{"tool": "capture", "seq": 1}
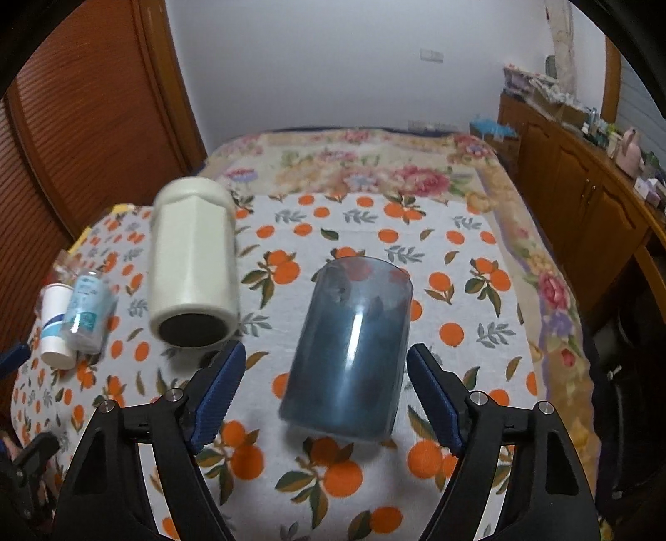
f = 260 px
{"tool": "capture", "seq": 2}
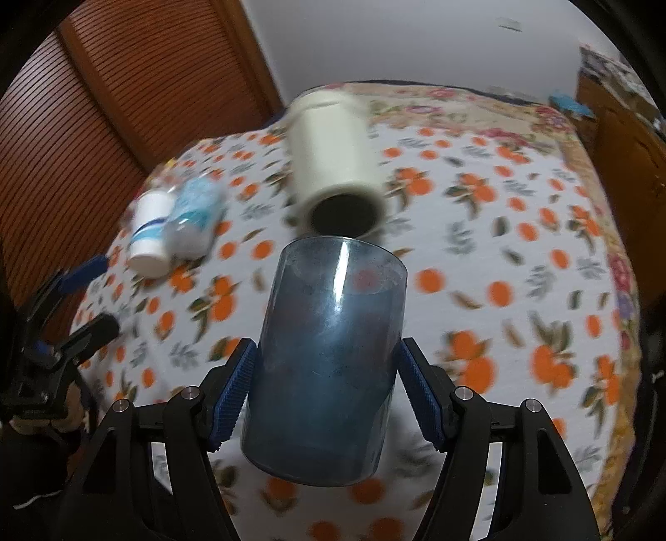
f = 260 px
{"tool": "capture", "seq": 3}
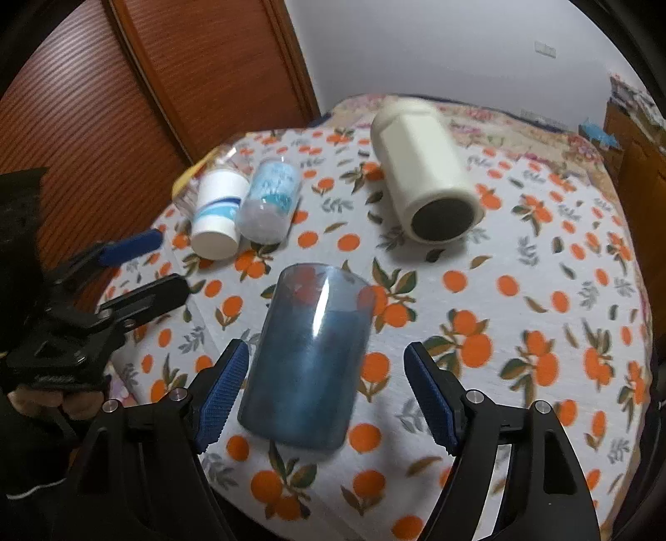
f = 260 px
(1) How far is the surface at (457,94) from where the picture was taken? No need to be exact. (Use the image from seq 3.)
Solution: ~141 cm
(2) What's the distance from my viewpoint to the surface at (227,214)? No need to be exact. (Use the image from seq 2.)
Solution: ~28 cm
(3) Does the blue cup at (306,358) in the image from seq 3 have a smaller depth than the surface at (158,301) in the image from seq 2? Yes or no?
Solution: Yes
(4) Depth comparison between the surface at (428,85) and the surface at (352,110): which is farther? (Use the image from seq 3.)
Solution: The surface at (428,85)
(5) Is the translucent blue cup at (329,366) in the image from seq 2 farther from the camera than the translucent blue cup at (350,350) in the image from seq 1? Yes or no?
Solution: No
